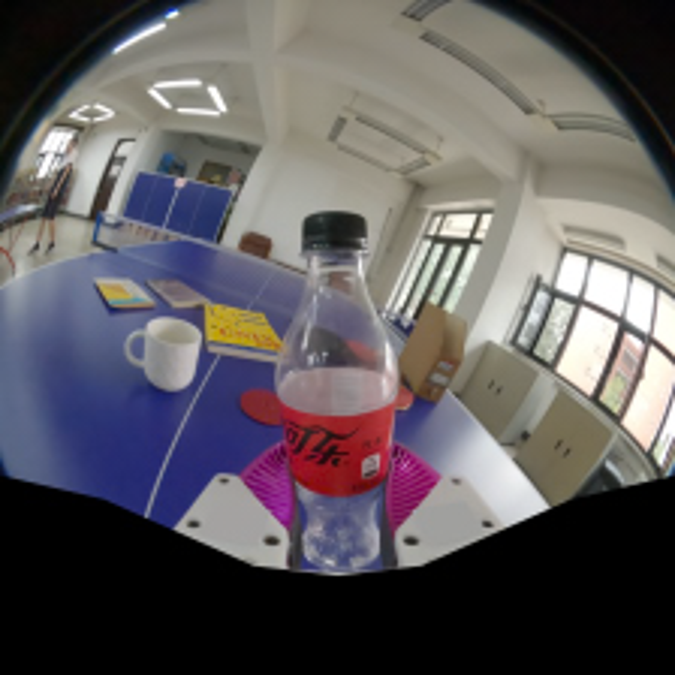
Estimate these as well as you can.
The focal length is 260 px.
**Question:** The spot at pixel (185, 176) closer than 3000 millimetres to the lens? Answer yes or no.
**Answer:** No.

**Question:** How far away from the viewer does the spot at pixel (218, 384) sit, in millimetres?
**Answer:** It's about 421 millimetres away.

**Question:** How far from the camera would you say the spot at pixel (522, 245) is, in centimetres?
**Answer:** Looks like 254.6 centimetres.

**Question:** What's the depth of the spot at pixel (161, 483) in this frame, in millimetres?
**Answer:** Roughly 199 millimetres.

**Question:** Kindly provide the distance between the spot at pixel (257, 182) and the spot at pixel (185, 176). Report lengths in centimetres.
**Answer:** About 392.5 centimetres apart.

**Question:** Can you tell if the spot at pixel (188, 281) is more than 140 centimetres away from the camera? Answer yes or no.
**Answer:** No.

